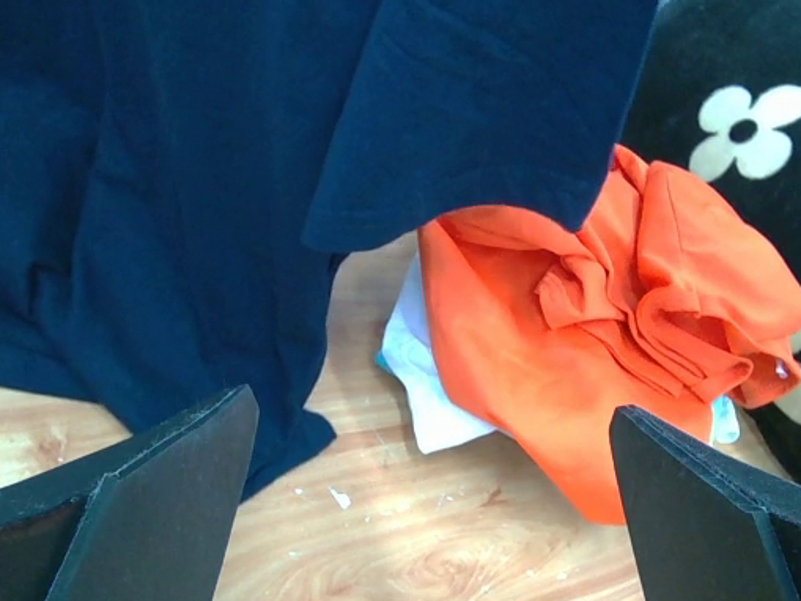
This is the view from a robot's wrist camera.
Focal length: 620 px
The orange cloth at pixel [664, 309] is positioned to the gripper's right.
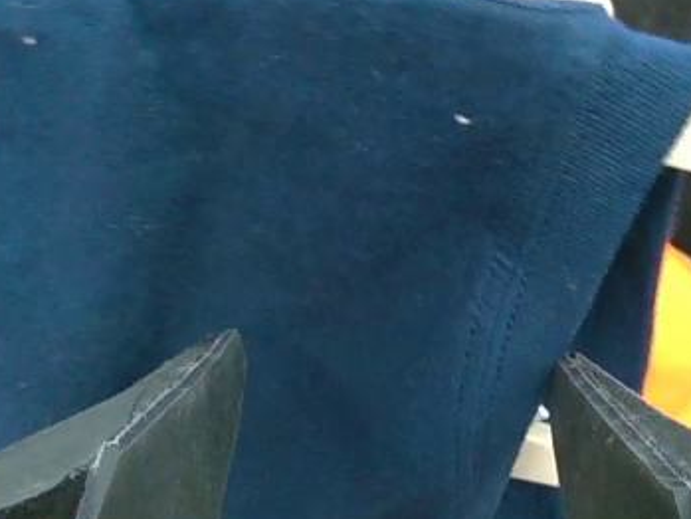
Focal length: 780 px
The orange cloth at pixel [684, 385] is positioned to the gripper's right.
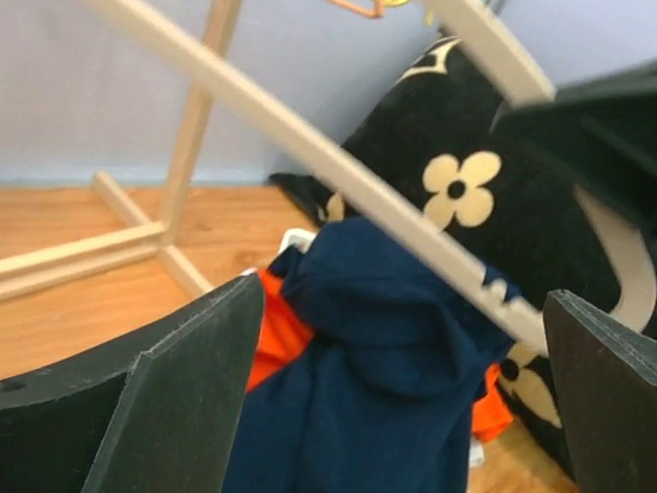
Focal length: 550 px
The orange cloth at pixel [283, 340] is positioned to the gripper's left.
